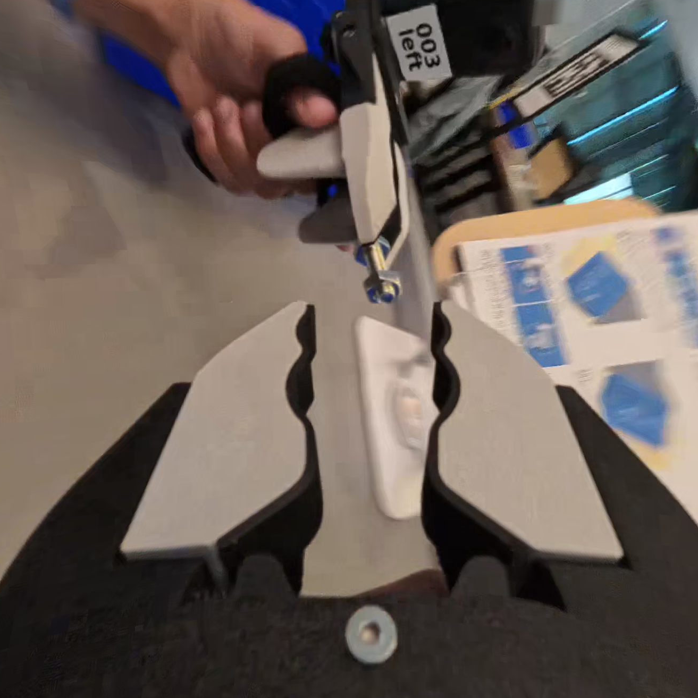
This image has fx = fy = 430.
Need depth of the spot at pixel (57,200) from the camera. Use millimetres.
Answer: The spot at pixel (57,200) sits 261mm from the camera.
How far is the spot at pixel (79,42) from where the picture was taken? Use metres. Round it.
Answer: The distance between the lens and the spot at pixel (79,42) is 0.30m.
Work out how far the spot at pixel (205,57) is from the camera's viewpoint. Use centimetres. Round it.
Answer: In camera coordinates, the spot at pixel (205,57) has a depth of 23cm.
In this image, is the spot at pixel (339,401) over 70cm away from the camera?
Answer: No
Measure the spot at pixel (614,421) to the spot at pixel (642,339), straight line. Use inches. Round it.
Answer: The spot at pixel (614,421) and the spot at pixel (642,339) sit about 3in from each other.
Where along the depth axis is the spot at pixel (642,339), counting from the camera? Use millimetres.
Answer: The estimated depth of the spot at pixel (642,339) from the camera is 373mm.
